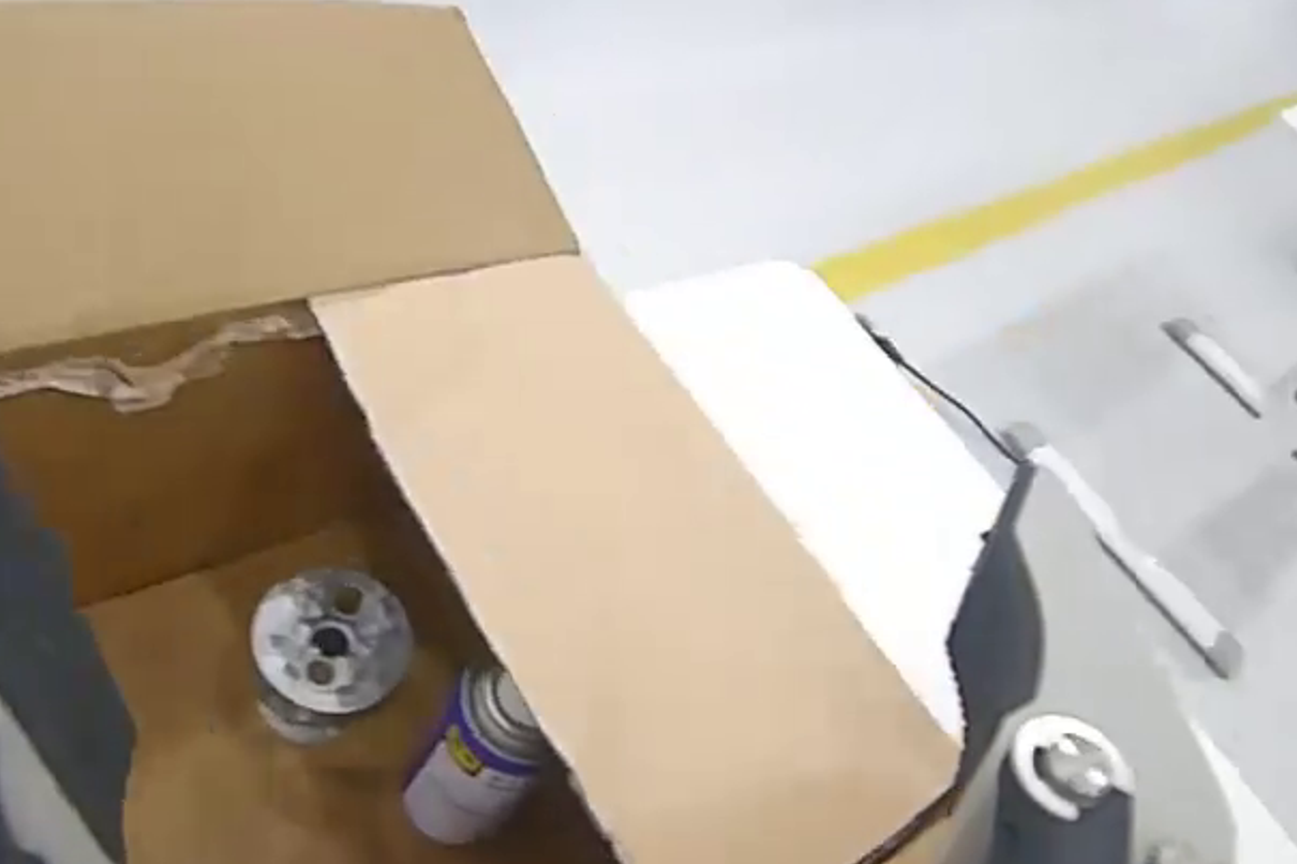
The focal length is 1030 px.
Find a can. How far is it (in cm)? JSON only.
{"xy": [489, 751], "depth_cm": 33.3}
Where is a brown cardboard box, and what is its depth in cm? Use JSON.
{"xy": [260, 294], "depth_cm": 32.2}
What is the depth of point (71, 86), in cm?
32.1
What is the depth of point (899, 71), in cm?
242.2
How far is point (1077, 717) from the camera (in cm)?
9.0
